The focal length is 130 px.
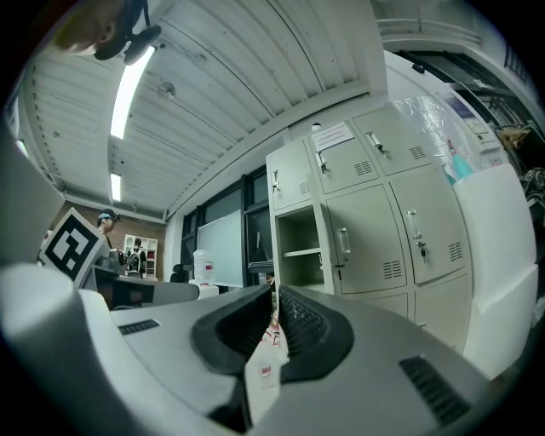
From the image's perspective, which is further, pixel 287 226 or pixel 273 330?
pixel 273 330

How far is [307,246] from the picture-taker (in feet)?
3.245

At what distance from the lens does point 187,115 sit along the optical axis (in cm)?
123.9

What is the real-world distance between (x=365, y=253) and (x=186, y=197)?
3.451 meters

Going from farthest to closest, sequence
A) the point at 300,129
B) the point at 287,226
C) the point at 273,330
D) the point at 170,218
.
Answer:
the point at 170,218, the point at 300,129, the point at 273,330, the point at 287,226

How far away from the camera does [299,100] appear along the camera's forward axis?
130.7 cm

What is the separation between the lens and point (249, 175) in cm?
218.1

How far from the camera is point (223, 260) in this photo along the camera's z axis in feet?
6.923

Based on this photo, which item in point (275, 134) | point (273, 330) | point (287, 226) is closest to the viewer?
point (287, 226)

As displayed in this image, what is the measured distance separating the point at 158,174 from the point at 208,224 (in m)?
1.550

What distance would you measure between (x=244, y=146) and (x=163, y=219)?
396.8cm

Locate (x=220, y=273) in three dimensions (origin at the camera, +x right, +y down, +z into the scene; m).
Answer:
(-0.958, 0.976, 2.092)

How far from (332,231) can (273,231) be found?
12.05 inches

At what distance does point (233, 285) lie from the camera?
1834mm

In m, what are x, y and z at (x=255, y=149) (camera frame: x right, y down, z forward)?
(-0.279, -1.018, 1.741)

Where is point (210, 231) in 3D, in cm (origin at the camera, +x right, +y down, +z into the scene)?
(-133.7, 26.0, 255.5)

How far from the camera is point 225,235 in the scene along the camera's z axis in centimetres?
221.6

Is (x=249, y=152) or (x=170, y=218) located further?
(x=170, y=218)

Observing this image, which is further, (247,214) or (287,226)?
(247,214)

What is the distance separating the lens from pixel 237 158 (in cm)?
191.0

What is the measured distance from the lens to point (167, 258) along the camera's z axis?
314.8 centimetres

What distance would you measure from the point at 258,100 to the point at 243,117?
30.8cm

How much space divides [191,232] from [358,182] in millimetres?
3829
